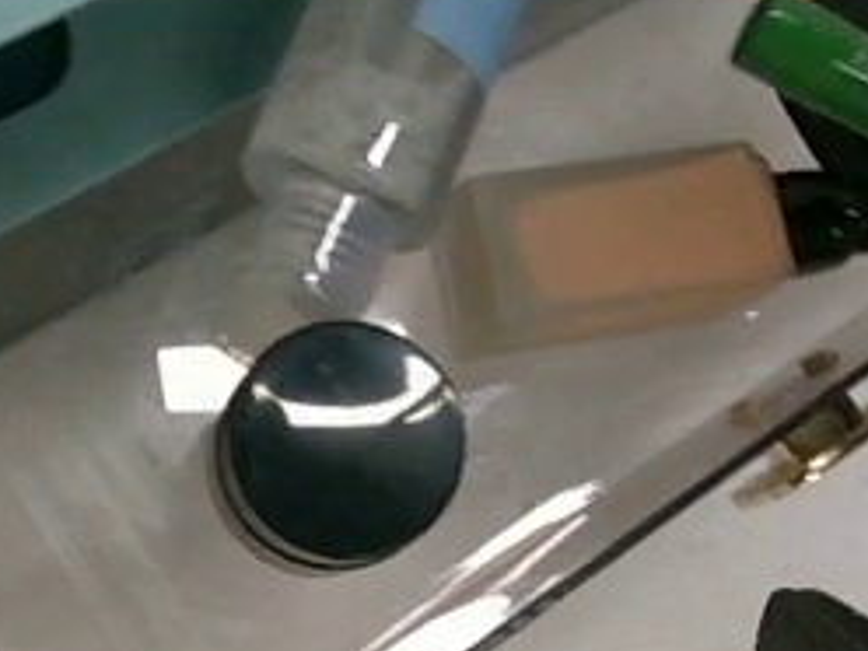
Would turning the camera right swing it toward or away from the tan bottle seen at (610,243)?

toward

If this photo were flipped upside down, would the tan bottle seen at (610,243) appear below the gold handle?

yes

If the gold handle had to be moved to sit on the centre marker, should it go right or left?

left

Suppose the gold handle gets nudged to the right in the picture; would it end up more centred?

no

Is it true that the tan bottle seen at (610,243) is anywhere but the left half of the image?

yes

